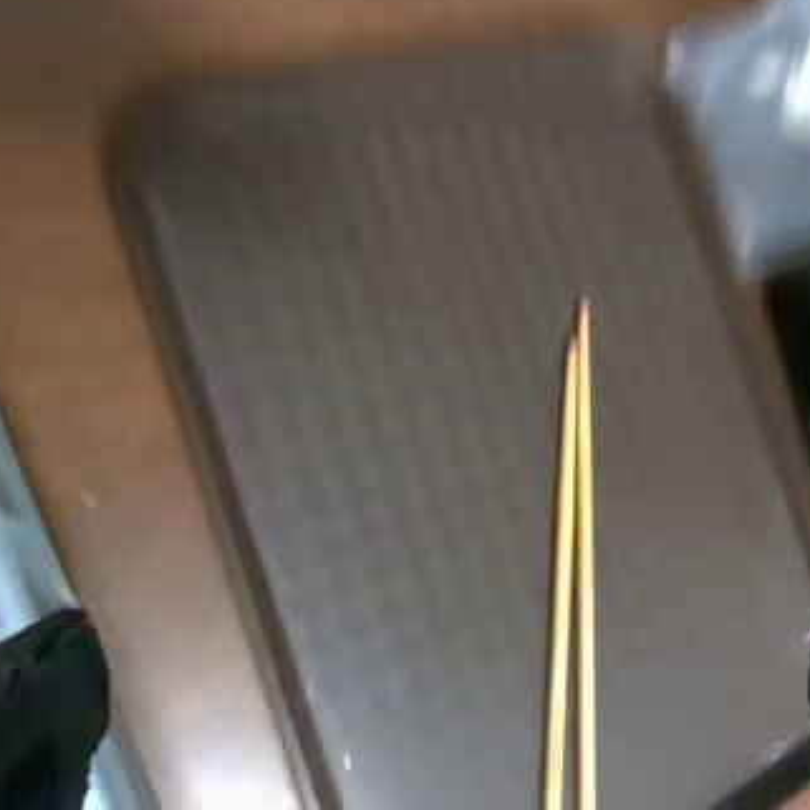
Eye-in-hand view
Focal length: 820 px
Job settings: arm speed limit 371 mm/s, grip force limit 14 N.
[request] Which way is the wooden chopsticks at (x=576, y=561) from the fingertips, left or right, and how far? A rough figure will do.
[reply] Approximately 6 cm right.
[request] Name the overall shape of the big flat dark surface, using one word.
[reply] Rectangular
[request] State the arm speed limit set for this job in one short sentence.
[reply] The arm speed limit is 371 mm/s.
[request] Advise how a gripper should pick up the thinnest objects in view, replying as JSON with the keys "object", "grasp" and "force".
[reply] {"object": "two thin sticks", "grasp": "close the jaws across both sticks near the middle of their length", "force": "gentle"}
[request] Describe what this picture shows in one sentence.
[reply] A pair of thin, pale yellow sticks that look like chopsticks lies on a dark, rounded-corner tray-like surface resting on something brown, with blurry objects around the edges.
